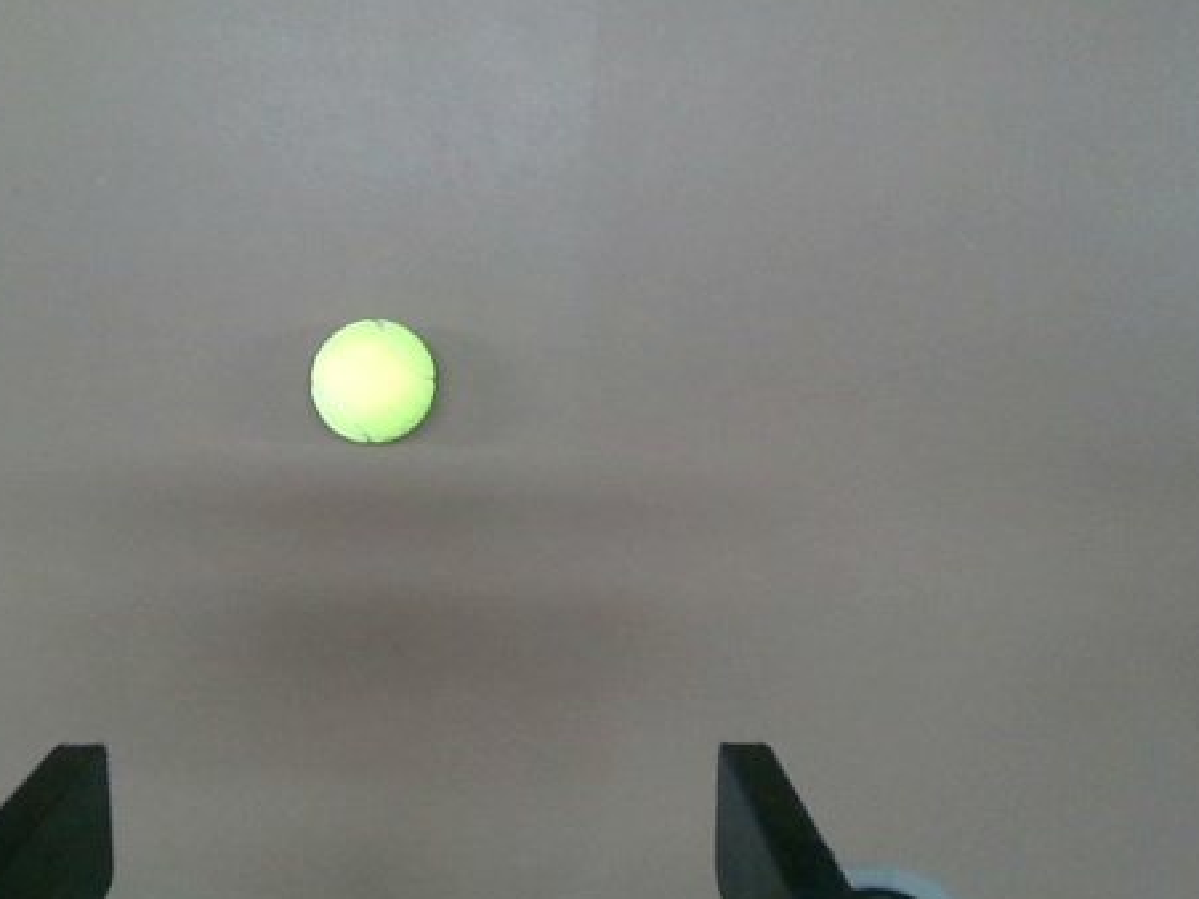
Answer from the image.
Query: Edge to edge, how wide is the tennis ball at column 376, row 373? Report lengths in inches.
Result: 2.5 inches
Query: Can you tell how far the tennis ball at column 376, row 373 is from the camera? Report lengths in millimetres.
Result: 536 millimetres
